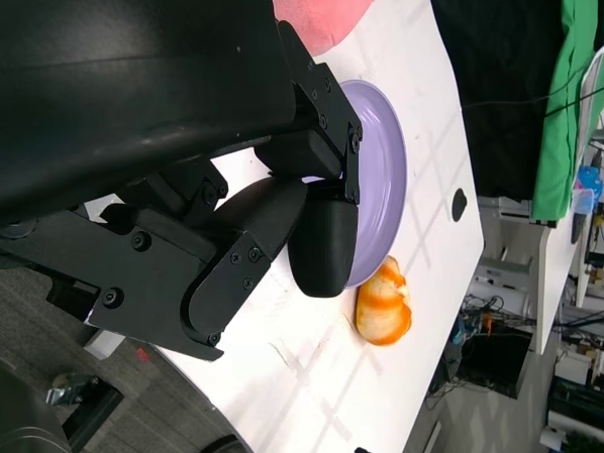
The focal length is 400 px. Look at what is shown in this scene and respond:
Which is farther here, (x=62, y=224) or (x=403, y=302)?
(x=403, y=302)

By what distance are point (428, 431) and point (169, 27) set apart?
315.9 cm

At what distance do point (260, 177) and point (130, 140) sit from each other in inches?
10.56

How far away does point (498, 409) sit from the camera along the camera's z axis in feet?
13.278

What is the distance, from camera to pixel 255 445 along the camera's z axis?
37.3 centimetres

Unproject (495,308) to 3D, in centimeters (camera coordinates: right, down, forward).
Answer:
(127.1, 53.8, 261.0)

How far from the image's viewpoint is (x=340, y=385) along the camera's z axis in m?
0.481

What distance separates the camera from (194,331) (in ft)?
0.318

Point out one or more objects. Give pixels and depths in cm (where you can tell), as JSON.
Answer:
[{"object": "plate", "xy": [384, 170], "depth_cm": 47.4}, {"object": "doll", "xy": [321, 12]}]

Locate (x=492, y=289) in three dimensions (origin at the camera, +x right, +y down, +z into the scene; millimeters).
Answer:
(1278, 421, 2669)

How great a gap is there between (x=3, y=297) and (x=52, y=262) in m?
0.960

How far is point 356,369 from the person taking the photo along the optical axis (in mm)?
505

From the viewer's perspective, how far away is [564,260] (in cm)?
140.5

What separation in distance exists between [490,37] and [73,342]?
1138 mm

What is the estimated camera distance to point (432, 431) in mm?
2777

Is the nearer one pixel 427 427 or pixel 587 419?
pixel 427 427

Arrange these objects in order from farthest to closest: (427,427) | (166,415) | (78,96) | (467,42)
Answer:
1. (427,427)
2. (166,415)
3. (467,42)
4. (78,96)

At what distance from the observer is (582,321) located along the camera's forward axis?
7.771ft
